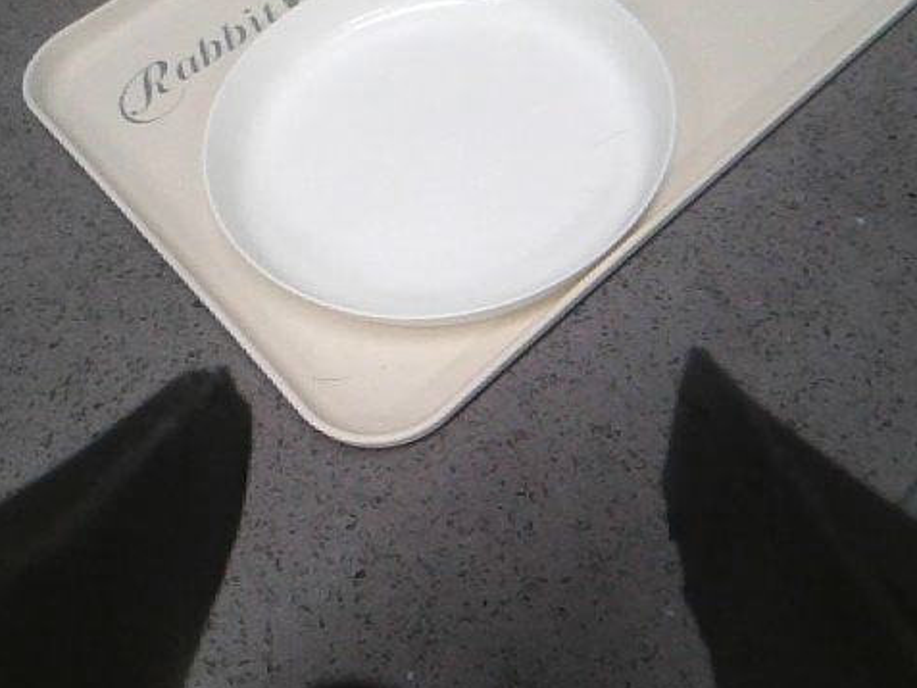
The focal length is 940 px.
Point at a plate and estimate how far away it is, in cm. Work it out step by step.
Pixel: (441, 133)
Endpoints: (206, 140), (673, 140)
Span in pixels = 673 - 206 = 467 px
Real span: about 18.1 cm
Distance = focal length * real span / span in pixels = 940 * 18.1 / 467 = 36.4 cm
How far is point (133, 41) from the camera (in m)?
0.440
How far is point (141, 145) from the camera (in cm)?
40.2
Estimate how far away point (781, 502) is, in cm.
8.9
